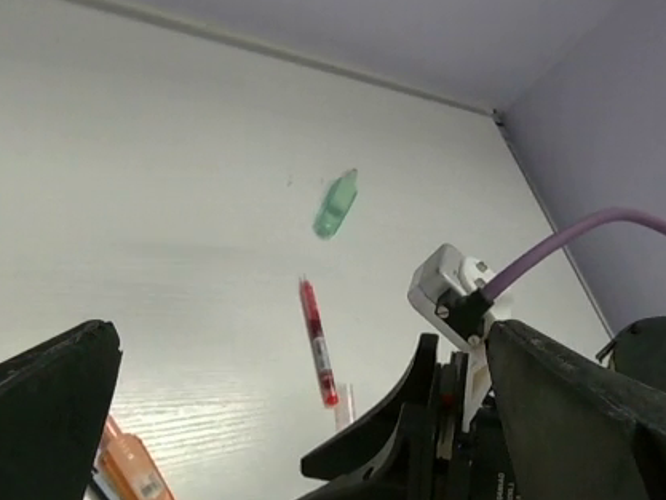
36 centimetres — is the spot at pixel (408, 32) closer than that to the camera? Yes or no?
No.

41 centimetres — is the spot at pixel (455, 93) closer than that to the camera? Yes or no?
No.

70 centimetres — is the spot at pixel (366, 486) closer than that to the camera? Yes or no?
Yes.

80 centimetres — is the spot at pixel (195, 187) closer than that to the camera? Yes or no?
Yes.

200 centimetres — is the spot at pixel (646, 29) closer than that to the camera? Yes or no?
Yes.

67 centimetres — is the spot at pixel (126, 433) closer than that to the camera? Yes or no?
Yes.

